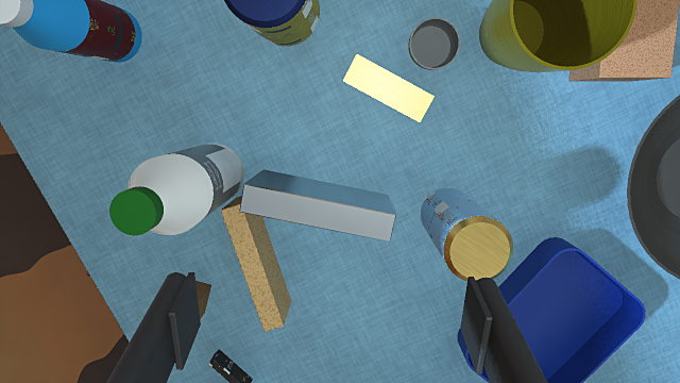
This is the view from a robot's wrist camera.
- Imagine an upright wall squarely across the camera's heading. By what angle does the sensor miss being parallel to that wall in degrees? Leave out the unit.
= 80
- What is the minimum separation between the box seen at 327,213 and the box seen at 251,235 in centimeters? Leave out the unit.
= 0.5
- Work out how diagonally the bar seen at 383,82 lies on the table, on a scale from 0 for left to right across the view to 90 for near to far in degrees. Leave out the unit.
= 28
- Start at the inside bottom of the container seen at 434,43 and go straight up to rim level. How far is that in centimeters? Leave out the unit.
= 2.5
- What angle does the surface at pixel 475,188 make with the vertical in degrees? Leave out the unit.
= 90
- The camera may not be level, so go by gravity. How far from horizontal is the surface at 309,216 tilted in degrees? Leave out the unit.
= 0
